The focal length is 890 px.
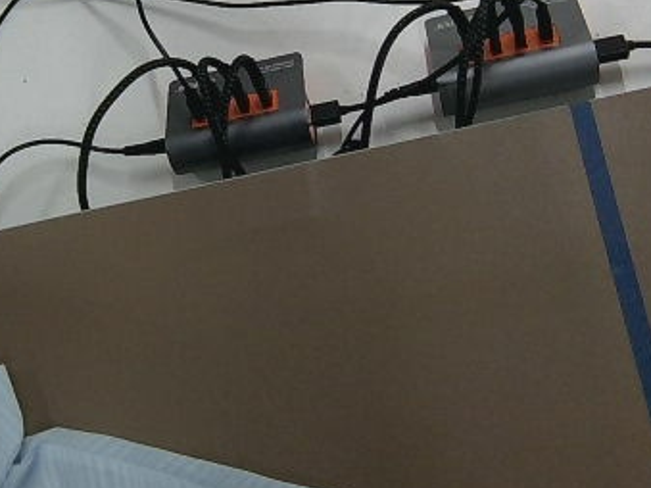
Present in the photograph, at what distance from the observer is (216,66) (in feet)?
1.732

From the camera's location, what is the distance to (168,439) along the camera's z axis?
0.440 m

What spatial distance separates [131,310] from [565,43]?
293 mm

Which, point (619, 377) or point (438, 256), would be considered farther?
point (438, 256)

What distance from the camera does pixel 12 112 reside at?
24.78 inches

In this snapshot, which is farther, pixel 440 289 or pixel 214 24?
pixel 214 24

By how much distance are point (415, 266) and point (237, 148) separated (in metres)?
0.167

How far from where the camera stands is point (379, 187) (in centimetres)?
44.9

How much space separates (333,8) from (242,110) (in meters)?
0.108

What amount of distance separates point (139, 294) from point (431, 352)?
0.152 meters

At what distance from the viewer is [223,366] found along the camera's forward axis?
443 millimetres

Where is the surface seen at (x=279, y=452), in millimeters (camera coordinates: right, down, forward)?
(-22, 97, 428)

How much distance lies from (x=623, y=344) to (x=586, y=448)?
0.048 m

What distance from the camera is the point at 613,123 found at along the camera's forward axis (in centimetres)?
43.3

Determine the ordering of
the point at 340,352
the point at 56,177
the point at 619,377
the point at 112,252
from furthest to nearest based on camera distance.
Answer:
the point at 56,177
the point at 112,252
the point at 340,352
the point at 619,377

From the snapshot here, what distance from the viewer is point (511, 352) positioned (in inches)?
16.43

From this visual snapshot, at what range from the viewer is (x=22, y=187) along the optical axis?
611 millimetres

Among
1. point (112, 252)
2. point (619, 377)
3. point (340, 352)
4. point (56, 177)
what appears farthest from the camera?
point (56, 177)

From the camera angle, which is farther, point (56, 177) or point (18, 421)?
point (56, 177)

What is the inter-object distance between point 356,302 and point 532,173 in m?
0.106

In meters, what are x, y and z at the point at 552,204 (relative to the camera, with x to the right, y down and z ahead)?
(0.108, -0.019, 0.430)

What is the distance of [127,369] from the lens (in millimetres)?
452

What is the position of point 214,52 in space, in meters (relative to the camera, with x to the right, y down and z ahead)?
(-0.078, -0.134, 0.610)
